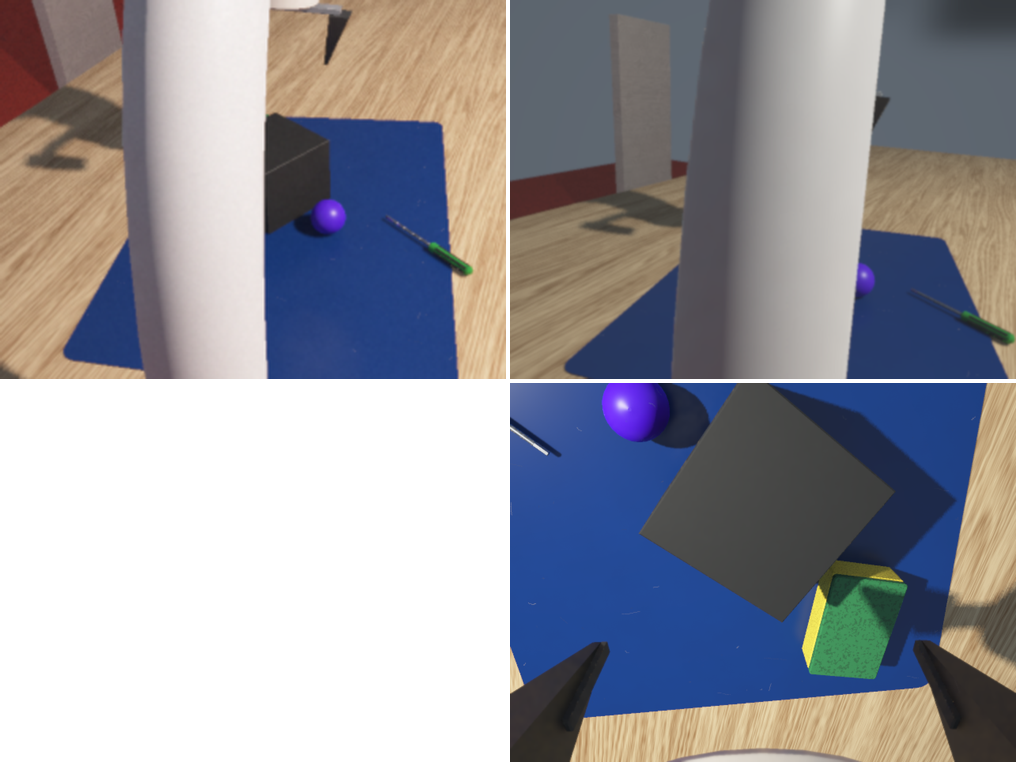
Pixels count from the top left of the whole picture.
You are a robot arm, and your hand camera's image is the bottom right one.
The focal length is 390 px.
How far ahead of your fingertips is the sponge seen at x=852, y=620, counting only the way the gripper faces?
Counting only the direction the gripper points, the sponge seen at x=852, y=620 is ahead of the jaw tips by 14.0 centimeters.
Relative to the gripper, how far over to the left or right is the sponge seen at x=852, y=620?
Measured sideways from the fingers, the position of the sponge seen at x=852, y=620 is 7.1 centimeters right.
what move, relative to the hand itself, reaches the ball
Measured from the fingertips in the gripper frame, the ball lies 7.2 centimeters left, 5.0 centimeters up and 14.4 centimeters forward.
